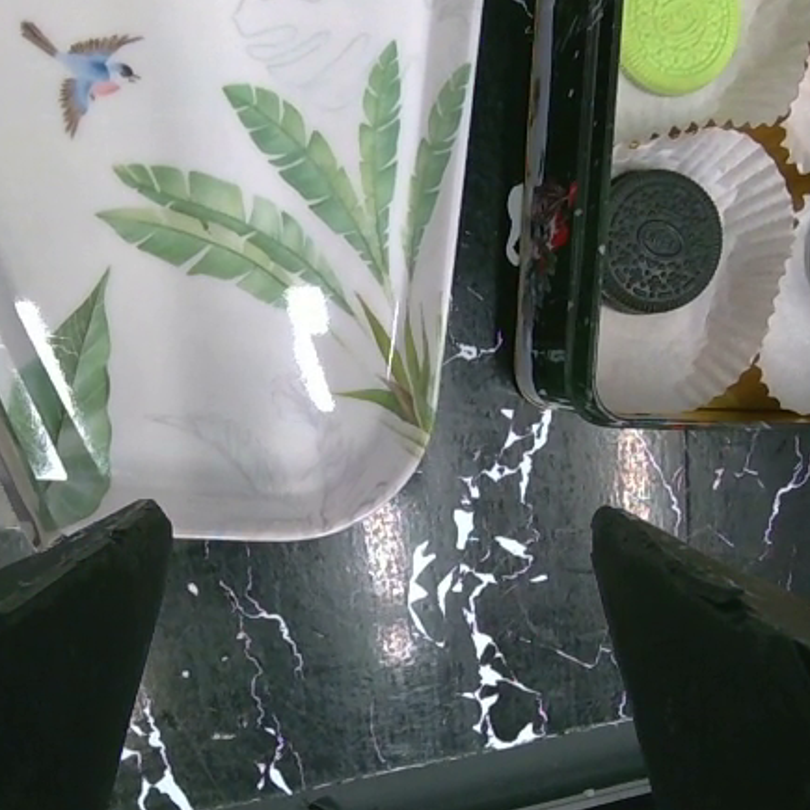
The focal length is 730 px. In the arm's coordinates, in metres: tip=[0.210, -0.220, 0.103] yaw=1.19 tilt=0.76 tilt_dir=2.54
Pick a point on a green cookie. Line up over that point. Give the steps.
Green cookie: at (682, 23)
Going straight down, the gripper lands at: (330, 456)
Offset right in the image ≈ 0.110 m
Offset up in the image ≈ 0.140 m
Image right, in the arm's axes = (cos(yaw), sin(yaw)) = (cos(1.19), sin(1.19)) = (0.372, 0.928)
Image up, in the arm's axes = (-sin(yaw), cos(yaw)) = (-0.928, 0.372)
Move = offset right × image right + offset up × image up = 0.110 × (0.372, 0.928) + 0.140 × (-0.928, 0.372) = (-0.089, 0.154) m
Target = tip + move = (0.210, -0.220) + (-0.089, 0.154) = (0.121, -0.066) m
Distance to move = √((-0.089)² + 0.154²) = 0.178 m
Lined up already (within 0.02 m)? 0.178 ≥ 0.02, so no
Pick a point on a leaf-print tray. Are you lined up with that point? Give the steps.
Leaf-print tray: at (187, 187)
Going straight down, the gripper lands at: (330, 456)
Offset right in the image ≈ -0.043 m
Offset up in the image ≈ 0.082 m
Image right, in the arm's axes = (cos(yaw), sin(yaw)) = (cos(1.19), sin(1.19)) = (0.372, 0.928)
Image up, in the arm's axes = (-sin(yaw), cos(yaw)) = (-0.928, 0.372)
Move = offset right × image right + offset up × image up = -0.043 × (0.372, 0.928) + 0.082 × (-0.928, 0.372) = (-0.092, -0.009) m
Target = tip + move = (0.210, -0.220) + (-0.092, -0.009) = (0.118, -0.229) m
Distance to move = √((-0.092)² + (-0.009)²) = 0.092 m
Lined up (within 0.02 m)? 0.092 ≥ 0.02, so no
